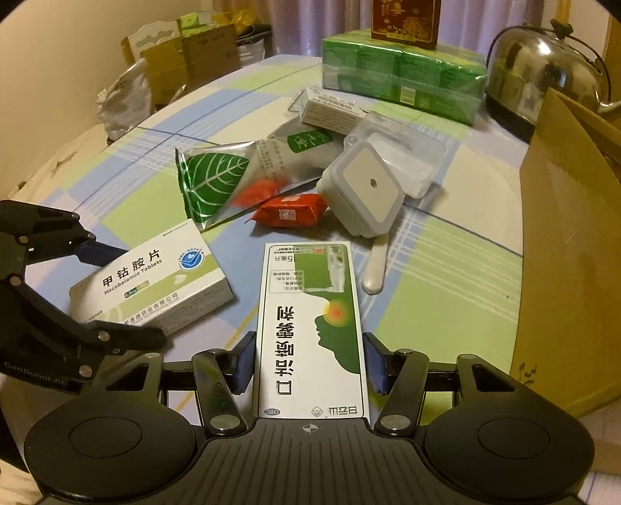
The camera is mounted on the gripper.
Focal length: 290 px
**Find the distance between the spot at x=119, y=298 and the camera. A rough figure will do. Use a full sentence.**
The distance between the camera and the spot at x=119, y=298 comes out to 7 inches.

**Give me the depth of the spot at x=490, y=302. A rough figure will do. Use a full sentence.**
From the lens, the spot at x=490, y=302 is about 7 inches away.

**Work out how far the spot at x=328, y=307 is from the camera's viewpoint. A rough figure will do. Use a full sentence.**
The camera sees the spot at x=328, y=307 at a depth of 5 inches.

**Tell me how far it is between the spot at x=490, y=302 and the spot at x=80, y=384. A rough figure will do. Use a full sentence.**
The spot at x=490, y=302 and the spot at x=80, y=384 sit about 10 inches from each other.

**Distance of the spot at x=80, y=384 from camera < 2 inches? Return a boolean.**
False

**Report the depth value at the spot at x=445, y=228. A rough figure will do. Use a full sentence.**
The spot at x=445, y=228 lies at roughly 9 inches from the camera.

